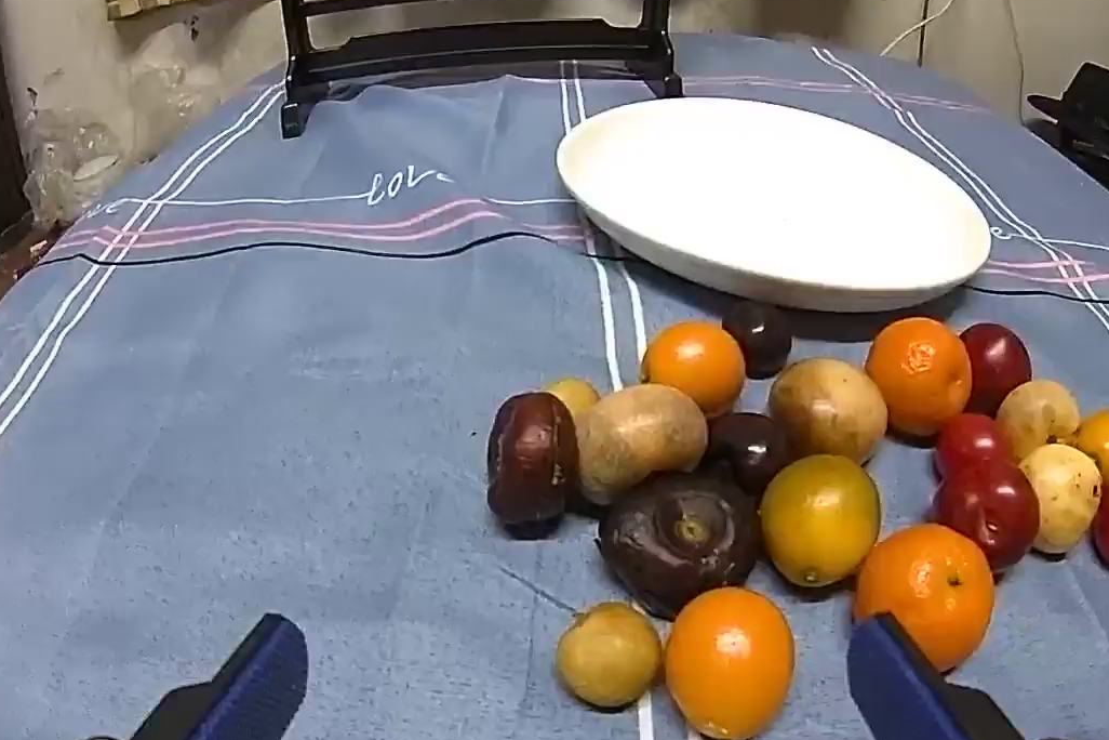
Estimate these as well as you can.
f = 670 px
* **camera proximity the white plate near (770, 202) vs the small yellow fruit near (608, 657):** the small yellow fruit
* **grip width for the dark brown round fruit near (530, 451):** 3 cm
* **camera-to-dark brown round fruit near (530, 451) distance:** 19 cm
